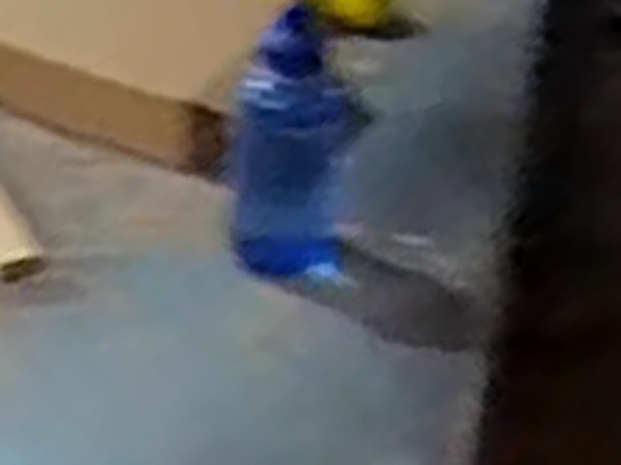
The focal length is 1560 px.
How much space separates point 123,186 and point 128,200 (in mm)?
16

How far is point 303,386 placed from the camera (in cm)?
132.3

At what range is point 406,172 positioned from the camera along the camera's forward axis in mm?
1519

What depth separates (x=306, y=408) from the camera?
1.296 meters

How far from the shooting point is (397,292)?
1445mm

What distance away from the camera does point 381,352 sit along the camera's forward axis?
4.343 ft

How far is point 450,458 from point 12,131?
2.004 ft

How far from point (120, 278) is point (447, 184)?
0.333 metres

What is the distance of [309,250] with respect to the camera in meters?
1.447

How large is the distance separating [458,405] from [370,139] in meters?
0.317

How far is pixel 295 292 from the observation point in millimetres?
1439

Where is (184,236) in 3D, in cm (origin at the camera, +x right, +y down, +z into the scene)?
(-12.0, 0.4, 147.7)

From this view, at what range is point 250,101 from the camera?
144.6 centimetres

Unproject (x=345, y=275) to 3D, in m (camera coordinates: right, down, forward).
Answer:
(0.031, 0.040, 1.437)

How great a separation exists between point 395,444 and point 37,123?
0.592 metres

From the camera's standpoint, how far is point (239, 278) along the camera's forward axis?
1446 millimetres

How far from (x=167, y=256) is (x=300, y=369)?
202mm

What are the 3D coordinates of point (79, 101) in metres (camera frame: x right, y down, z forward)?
(-0.241, -0.137, 1.612)
